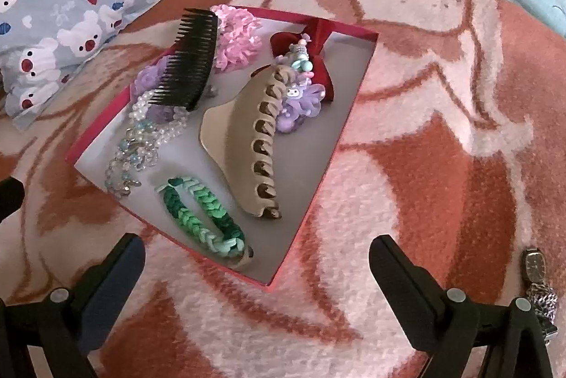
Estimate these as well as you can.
Is a leftward sweep from the image centre the one that risks meeting the dark comb?
Options: no | yes
yes
Would the red velvet bow need a longer hook than the green crocheted clip to pull it in to the camera?
Options: yes | no
yes
Relative to the dark comb, is steering to the left a move toward or away from it?
Options: toward | away from
toward
Starting at the red velvet bow in the picture, which direction, left or right, leads horizontally to the green crocheted clip?
Options: right | left
left
For a loop over y counting down from height-1 in top-left-origin pixel coordinates, which is reached first, the dark comb or the green crocheted clip?
Options: the green crocheted clip | the dark comb
the green crocheted clip
Is it untrue that the green crocheted clip is not left of the red velvet bow?
Options: yes | no
yes
